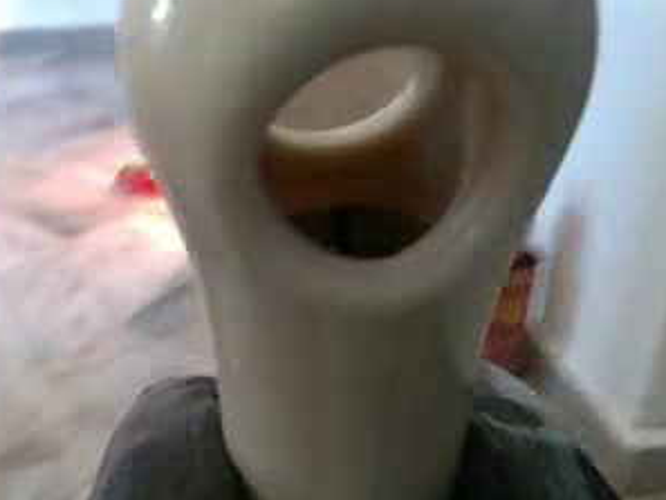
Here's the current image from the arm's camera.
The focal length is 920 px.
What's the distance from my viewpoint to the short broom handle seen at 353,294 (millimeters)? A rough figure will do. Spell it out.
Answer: sixty-three millimetres
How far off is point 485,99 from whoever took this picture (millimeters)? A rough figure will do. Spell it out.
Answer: sixty-six millimetres
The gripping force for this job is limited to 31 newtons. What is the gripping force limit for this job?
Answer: The gripping force limit is 31 newtons.
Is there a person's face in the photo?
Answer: No, there is no face in view.
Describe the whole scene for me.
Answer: A smooth cream-colored object with a large rounded hole near its top fills the middle of the view, with dark gripper fingers on either side at the bottom. Behind it is a blurry pale surface with a small bright red patch on the left. On the right there is a red and orange object near a whitish wall.
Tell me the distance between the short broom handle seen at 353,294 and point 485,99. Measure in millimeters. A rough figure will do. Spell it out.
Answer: sixteen millimetres
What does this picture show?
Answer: It shows a close-up of a cream handle-like piece with a hole through it, between dark gripper fingers, against a blurry background.
